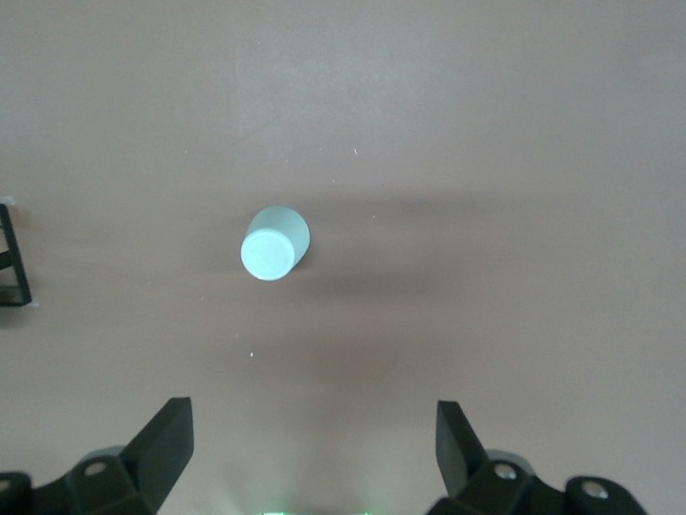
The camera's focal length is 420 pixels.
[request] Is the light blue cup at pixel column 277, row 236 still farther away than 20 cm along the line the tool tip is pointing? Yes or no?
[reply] Yes
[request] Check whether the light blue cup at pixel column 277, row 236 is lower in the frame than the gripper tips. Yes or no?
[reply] No.
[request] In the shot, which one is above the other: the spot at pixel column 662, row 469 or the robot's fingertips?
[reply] The robot's fingertips appear above the spot at pixel column 662, row 469 in the shot.
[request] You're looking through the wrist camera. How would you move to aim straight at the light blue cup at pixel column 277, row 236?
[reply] Translate 6 cm left and 5 cm up.
